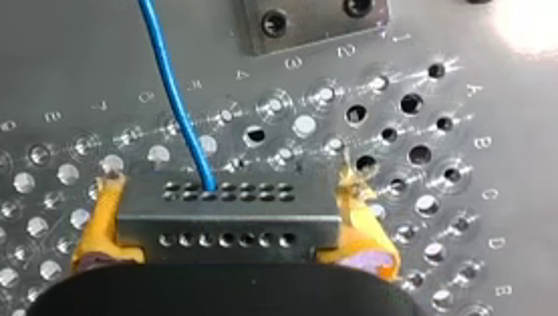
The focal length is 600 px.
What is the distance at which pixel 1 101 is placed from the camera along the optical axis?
0.242m

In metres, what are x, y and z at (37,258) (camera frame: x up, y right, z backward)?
(-0.044, -0.106, -0.256)

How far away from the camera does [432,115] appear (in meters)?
0.233

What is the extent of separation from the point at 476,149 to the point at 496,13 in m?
0.050

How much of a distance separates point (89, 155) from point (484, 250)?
0.533ft

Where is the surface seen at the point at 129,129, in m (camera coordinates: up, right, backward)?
(0.012, -0.061, -0.241)

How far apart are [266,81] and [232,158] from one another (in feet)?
0.110

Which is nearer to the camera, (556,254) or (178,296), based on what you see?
(178,296)

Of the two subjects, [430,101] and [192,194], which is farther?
[430,101]

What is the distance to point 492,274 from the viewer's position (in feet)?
0.805

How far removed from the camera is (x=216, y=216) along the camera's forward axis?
113 millimetres

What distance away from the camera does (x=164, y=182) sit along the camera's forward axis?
12.4 cm

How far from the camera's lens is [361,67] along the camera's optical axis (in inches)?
9.09

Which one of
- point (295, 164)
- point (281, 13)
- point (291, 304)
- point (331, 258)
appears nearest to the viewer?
point (291, 304)

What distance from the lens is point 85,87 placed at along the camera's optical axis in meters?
0.239

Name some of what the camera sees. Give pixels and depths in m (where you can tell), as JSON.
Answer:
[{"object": "grey connector", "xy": [224, 224], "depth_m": 0.113}, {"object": "blue cable", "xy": [154, 39]}]

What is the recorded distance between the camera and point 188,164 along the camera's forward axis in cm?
24.3

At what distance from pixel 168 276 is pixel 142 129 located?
163 mm
